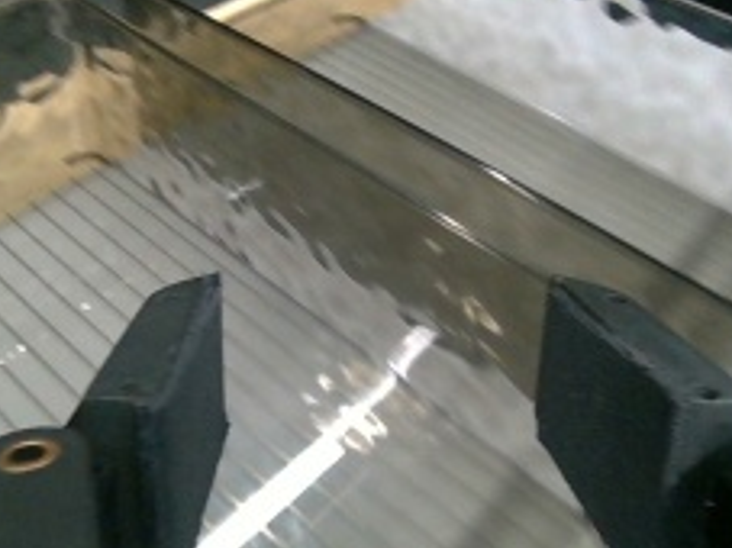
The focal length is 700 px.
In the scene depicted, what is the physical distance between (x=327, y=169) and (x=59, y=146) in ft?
0.45

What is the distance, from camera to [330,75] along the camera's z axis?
360 mm

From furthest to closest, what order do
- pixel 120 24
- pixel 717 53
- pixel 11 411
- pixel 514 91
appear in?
pixel 514 91 > pixel 717 53 > pixel 120 24 > pixel 11 411

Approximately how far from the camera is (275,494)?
20.6cm

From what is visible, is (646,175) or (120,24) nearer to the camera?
(120,24)

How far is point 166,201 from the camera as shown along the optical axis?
0.932 ft

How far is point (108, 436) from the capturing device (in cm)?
7.0

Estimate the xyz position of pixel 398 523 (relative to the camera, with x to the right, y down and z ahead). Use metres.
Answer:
(0.009, 0.074, 0.205)

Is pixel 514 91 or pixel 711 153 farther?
pixel 514 91

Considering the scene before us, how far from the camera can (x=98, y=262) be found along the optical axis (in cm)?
25.9

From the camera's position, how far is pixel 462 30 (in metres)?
0.36

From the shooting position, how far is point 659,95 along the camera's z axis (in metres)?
0.31

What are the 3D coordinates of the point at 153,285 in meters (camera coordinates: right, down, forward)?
(-0.079, 0.004, 0.254)

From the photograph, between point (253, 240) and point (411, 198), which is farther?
point (253, 240)

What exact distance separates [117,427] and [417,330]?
15.9 cm

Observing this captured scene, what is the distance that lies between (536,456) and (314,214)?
0.340 feet

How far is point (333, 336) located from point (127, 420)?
17.8cm

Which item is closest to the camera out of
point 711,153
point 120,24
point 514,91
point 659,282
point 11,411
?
point 659,282

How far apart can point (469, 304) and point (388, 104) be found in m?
0.18

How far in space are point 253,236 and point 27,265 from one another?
0.280ft

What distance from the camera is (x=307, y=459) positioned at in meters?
0.21

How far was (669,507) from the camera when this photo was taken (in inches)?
2.90

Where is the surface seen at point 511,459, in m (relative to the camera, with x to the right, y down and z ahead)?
(0.046, 0.059, 0.224)
